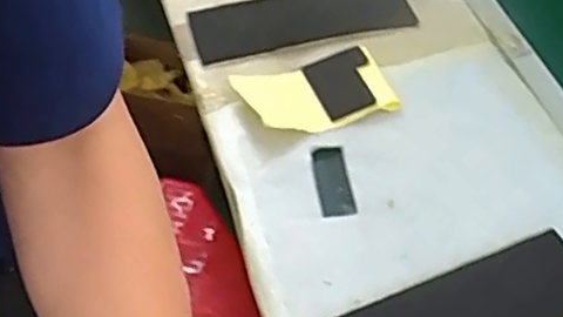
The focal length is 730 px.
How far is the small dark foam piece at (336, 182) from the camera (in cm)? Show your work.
Opposite edges: (323, 147), (340, 217)
True size ≈ 8.2 cm
Size in pixels = √((340 − 323)² + (217 − 147)²) = 72 px
Depth = focal length × true size ÷ size in pixels = 730 × 8.2 ÷ 72 = 83.1 cm
